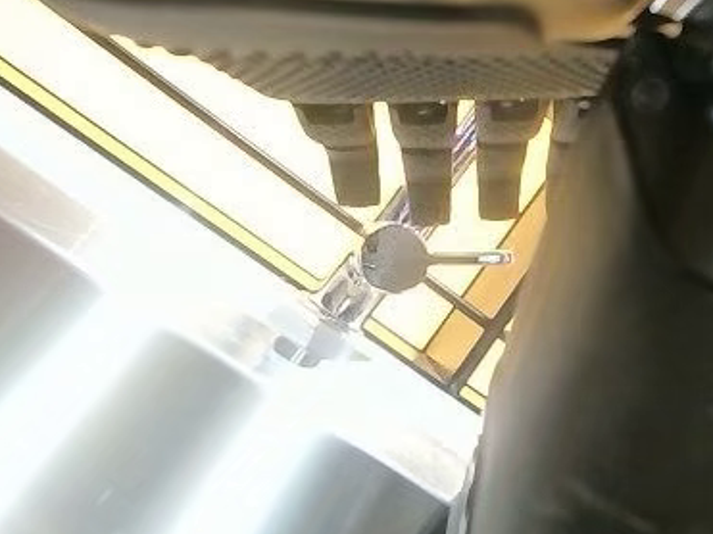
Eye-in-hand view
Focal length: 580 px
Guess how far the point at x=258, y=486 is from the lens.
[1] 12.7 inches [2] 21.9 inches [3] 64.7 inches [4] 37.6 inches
[1]

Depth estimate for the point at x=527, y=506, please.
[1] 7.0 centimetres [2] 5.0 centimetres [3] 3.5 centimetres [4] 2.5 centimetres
[1]

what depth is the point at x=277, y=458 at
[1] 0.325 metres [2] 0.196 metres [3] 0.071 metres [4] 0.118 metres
[1]

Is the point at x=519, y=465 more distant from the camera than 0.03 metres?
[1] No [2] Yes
[2]

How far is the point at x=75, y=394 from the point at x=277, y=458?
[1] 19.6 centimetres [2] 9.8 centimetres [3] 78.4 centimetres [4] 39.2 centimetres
[2]

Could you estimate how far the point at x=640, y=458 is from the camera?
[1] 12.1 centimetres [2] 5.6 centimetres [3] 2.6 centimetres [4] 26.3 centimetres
[2]

